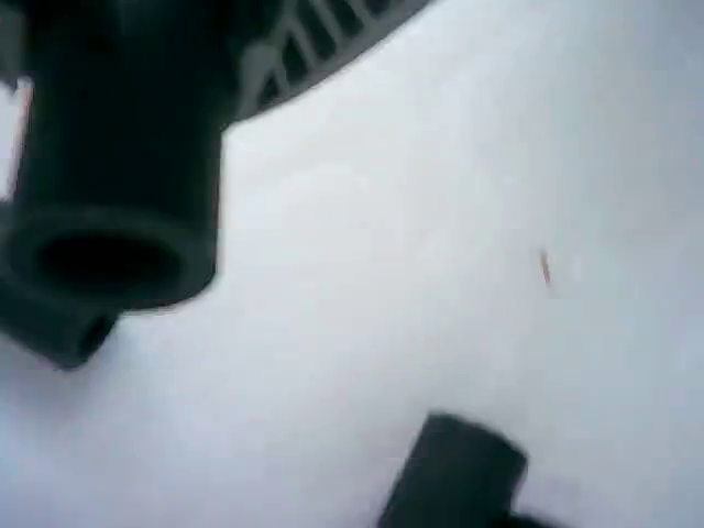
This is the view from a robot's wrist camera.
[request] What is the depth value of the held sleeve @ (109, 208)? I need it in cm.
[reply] The held sleeve @ (109, 208) sits about 5.8 centimeters away.
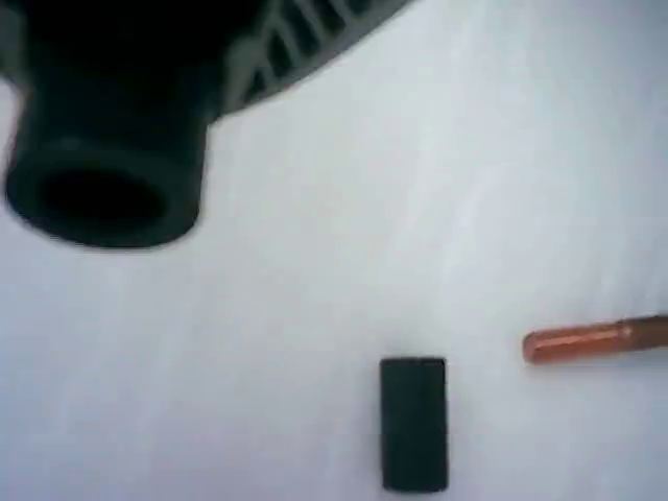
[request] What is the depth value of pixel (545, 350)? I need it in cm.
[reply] Pixel (545, 350) sits about 25.8 centimeters away.
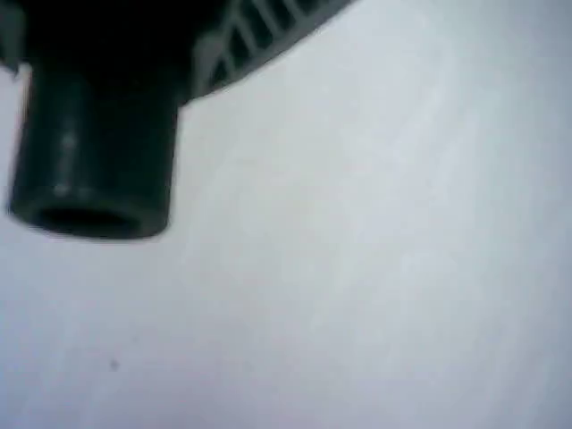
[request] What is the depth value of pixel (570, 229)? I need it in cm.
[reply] Pixel (570, 229) sits about 26.4 centimeters away.
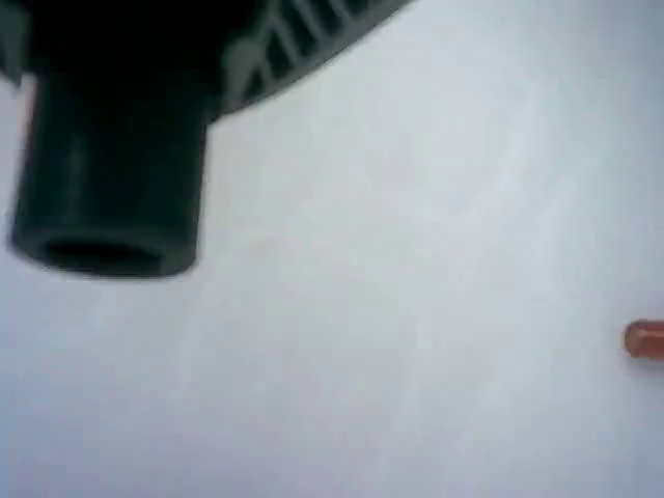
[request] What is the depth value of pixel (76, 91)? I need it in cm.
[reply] Pixel (76, 91) sits about 6.4 centimeters away.
